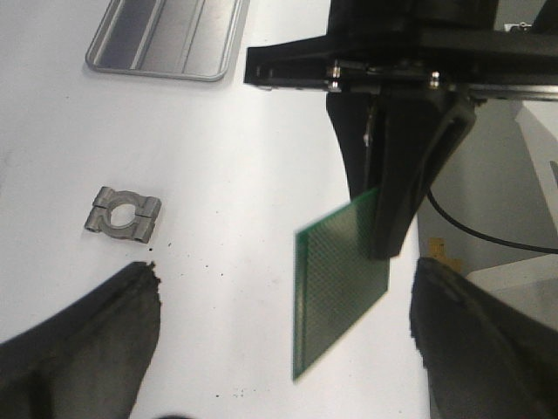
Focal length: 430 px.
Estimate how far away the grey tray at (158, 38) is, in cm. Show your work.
Actual span ≈ 14.6 cm
Edges: (92, 40), (233, 40)
Apparent span = 233 - 92 = 141 px
Depth = focal length × actual span / apparent span = 430 × 14.6 / 141 = 44.5 cm
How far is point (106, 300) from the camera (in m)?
0.09
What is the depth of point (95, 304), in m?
0.09
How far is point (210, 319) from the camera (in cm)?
31.7
